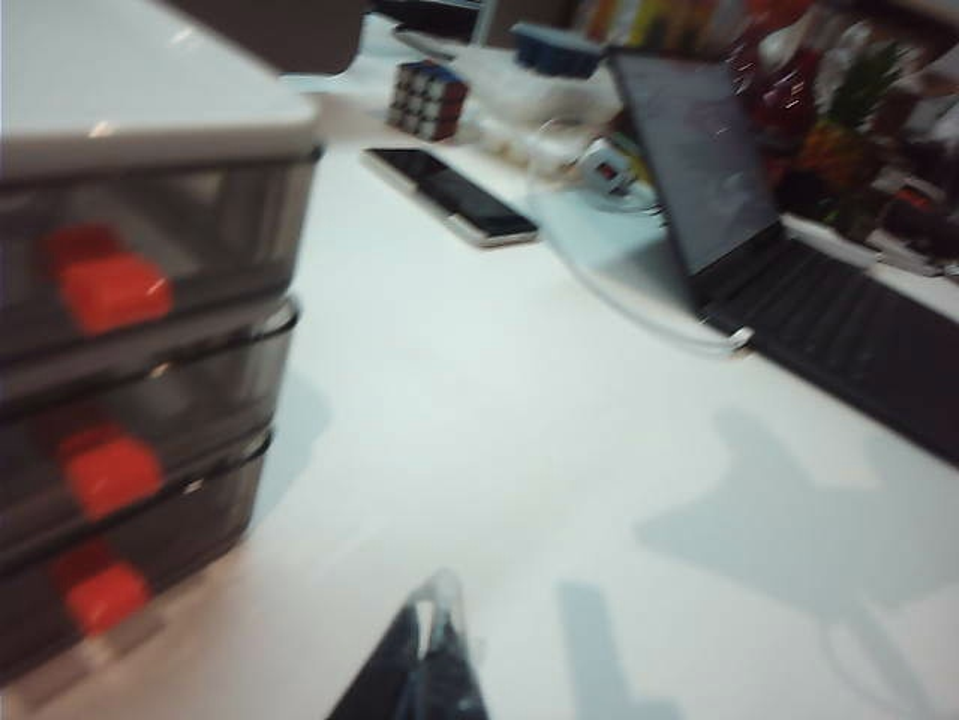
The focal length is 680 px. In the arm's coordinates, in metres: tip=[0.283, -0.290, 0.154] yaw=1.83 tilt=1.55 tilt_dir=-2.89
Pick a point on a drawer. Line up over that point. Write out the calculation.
Drawer: at (108, 254)
Spot straight below the gripper: below the picture
Gap right in the picture ~ -0.081 m
Gap up in the picture ~ 0.080 m
Picture right, in the arm's axes = (cos(yaw), sin(yaw)) = (cos(1.83), sin(1.83)) = (-0.256, 0.967)
Picture up, in the arm's axes = (-sin(yaw), cos(yaw)) = (-0.967, -0.256)
Move = gap right * picture right + gap up * picture up = -0.081 * (-0.256, 0.967) + 0.080 * (-0.967, -0.256) = (-0.057, -0.099) m
Goal = tip + move = (0.283, -0.290) + (-0.057, -0.099) = (0.226, -0.389) m
Length of the move = sqrt((-0.057)**2 + (-0.099)**2) = 0.114 m
Lined up to begin with (within 0.02 m)? 0.114 >= 0.02, so no
